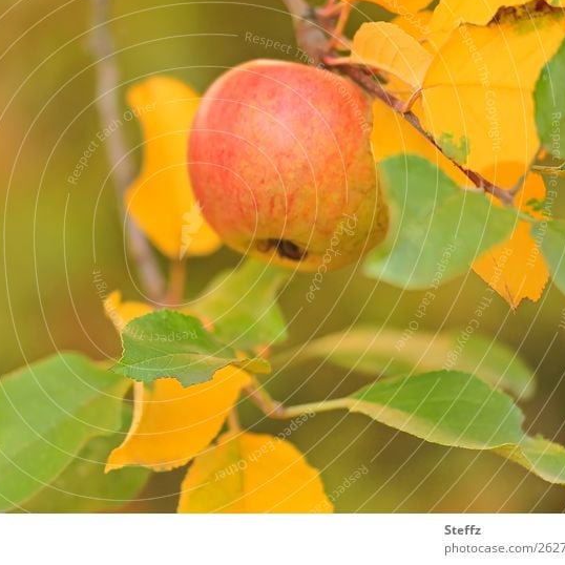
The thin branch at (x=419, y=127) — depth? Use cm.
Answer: The thin branch at (x=419, y=127) sits about 38.9 centimetres away.
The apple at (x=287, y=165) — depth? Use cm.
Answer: The apple at (x=287, y=165) sits about 38.3 centimetres away.
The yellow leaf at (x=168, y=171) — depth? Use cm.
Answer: The yellow leaf at (x=168, y=171) sits about 48.7 centimetres away.
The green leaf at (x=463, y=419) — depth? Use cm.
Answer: The green leaf at (x=463, y=419) sits about 41.0 centimetres away.
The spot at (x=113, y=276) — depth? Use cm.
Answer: The spot at (x=113, y=276) sits about 55.4 centimetres away.
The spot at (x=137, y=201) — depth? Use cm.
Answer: The spot at (x=137, y=201) sits about 49.7 centimetres away.
